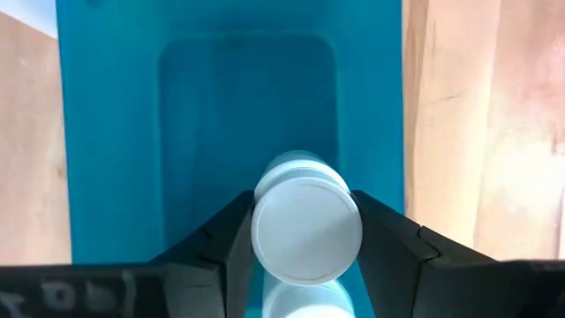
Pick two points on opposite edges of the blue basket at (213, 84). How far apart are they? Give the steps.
Real span ≈ 19.5 cm
Opposite edges: (66, 131), (401, 126)
Apparent span = √((401 − 66)² + (131 − 126)²) = 335 px
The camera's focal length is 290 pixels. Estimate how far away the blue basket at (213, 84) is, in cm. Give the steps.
Distance = focal length × real span ÷ apparent span = 290 × 19.5 ÷ 335 = 16.9 cm
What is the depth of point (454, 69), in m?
0.174
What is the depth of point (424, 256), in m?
0.060
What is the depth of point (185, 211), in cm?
17.1
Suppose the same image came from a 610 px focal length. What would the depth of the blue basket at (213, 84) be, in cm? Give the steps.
Distance = focal length × real span ÷ apparent span = 610 × 19.5 ÷ 335 = 35.5 cm
